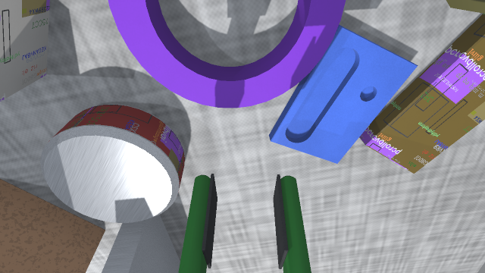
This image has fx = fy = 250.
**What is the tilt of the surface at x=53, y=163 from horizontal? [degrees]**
0

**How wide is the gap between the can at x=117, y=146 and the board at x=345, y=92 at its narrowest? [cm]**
6.4

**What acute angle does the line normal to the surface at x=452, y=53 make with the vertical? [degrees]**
90

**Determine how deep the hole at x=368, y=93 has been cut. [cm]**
0.5

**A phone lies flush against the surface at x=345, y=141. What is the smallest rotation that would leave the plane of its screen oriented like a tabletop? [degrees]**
0

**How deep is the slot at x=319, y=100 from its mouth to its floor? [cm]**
0.6

